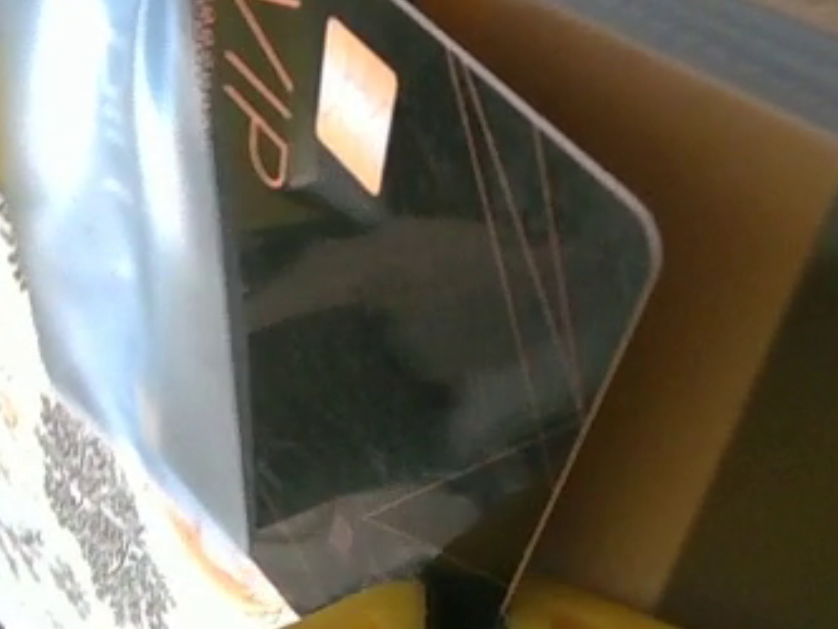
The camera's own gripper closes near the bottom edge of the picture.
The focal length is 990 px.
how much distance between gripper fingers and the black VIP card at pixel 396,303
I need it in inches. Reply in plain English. Around 1.4 in, I'd say.
